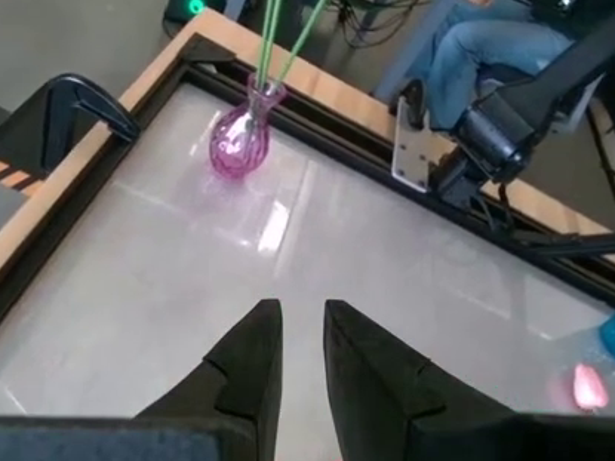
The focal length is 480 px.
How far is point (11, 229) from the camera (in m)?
0.377
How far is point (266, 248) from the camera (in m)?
0.476
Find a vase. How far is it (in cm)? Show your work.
Position in the image: (239, 141)
Opposite edges: (221, 118), (268, 136)
Apparent size = √((268 − 221)² + (136 − 118)²) = 50 px
Physical size ≈ 4.9 cm
Distance = focal length × physical size ÷ apparent size = 480 × 4.9 ÷ 50 = 47.0 cm
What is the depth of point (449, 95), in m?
0.629
